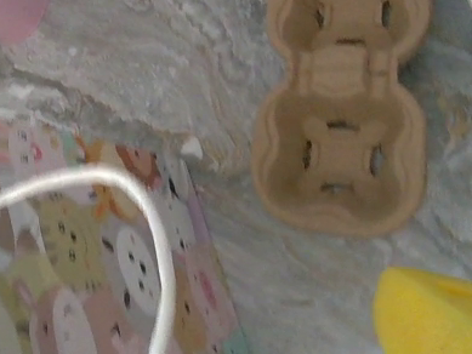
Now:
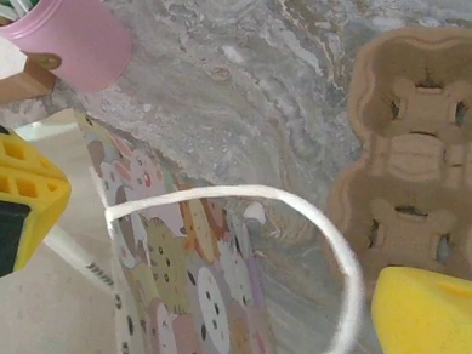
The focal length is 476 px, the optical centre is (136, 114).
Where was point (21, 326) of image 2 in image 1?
out of view
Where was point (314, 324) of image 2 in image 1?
[259, 252]
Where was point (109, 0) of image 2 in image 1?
out of view
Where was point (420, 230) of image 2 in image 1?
[353, 145]
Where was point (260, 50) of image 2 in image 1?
out of view
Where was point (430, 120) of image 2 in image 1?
[356, 25]
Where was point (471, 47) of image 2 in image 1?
out of view
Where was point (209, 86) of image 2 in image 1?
[132, 19]
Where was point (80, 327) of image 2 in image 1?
hidden
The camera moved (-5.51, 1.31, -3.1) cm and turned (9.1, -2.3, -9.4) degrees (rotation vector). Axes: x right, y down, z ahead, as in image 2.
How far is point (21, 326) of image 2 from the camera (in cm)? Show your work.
Match in image 1: out of view, so can't triangulate
Estimated depth ≈ 30.1 cm
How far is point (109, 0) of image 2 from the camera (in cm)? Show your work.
Match in image 1: out of view, so can't triangulate
Estimated depth ≈ 66.3 cm
